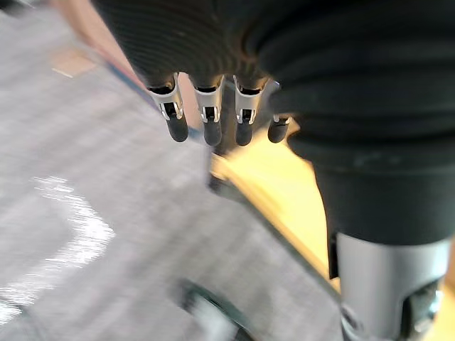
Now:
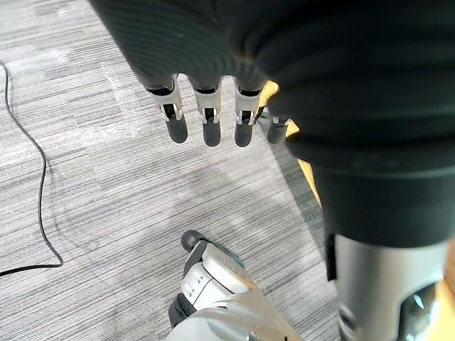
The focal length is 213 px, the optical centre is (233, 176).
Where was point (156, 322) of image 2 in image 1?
out of view
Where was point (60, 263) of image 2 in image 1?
out of view
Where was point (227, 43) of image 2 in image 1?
on the gripper
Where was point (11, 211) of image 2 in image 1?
out of view
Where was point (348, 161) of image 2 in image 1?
on the gripper
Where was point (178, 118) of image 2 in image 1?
on the gripper
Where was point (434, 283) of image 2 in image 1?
on the gripper
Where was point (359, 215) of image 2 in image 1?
on the gripper
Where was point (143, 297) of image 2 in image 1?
out of view
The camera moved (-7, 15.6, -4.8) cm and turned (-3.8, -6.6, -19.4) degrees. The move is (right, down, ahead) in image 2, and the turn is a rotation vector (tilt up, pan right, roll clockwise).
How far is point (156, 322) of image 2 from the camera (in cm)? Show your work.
Same point in image 1: out of view, so can't triangulate
Depth by eye ~ 50.6 cm
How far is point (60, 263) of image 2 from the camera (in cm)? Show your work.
Same point in image 1: out of view, so can't triangulate
Depth by eye ~ 50.2 cm
